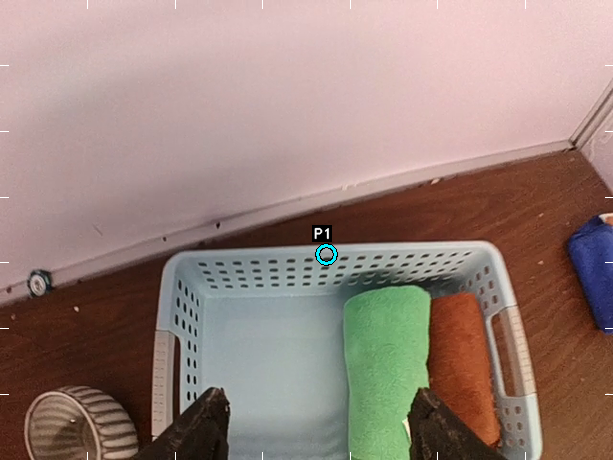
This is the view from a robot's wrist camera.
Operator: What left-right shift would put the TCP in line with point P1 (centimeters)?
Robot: 0.7 right
